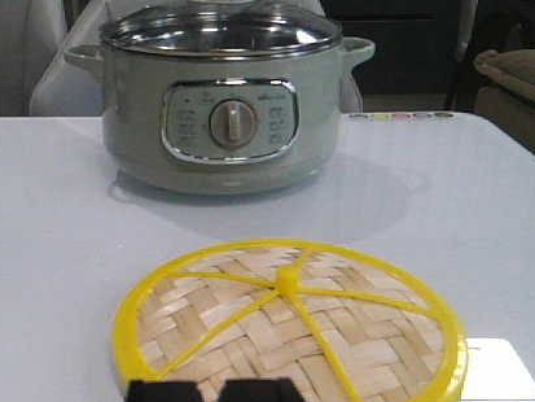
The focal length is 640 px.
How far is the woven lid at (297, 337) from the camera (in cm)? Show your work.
Physical size ≈ 21.5 cm
Opposite edges: (138, 284), (460, 391)
Apparent size = sqrt((460 - 138)^2 + (391 - 284)^2) = 339 px
Depth = focal length * physical size / apparent size = 640 * 21.5 / 339 = 40.6 cm
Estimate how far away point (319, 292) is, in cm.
39.7
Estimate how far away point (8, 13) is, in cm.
138.8
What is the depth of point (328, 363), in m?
0.35
